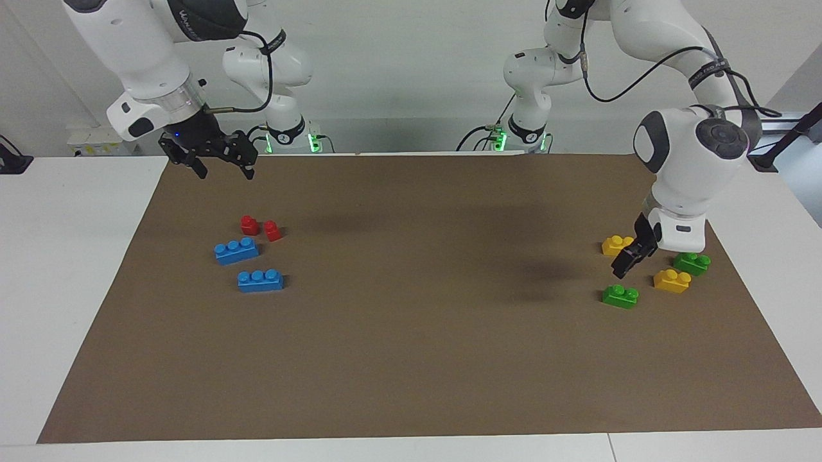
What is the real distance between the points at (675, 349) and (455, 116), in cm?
137.0
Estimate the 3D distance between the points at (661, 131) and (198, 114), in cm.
72.3
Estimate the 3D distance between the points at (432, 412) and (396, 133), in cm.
145.5
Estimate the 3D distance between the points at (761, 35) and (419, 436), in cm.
207.4
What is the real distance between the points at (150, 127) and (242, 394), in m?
0.557
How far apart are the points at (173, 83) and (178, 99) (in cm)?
2.2
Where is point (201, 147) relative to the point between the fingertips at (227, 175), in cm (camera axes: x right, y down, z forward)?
-0.5, -3.5, -8.1
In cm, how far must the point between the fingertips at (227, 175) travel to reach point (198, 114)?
16.0
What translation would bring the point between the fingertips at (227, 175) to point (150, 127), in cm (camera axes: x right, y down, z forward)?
-2.4, -4.2, -18.1
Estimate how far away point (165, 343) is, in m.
0.883
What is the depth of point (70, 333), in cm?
88.8
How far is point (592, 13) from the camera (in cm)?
81.7
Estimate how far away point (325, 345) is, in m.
0.887
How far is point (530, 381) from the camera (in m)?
0.850
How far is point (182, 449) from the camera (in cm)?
76.3
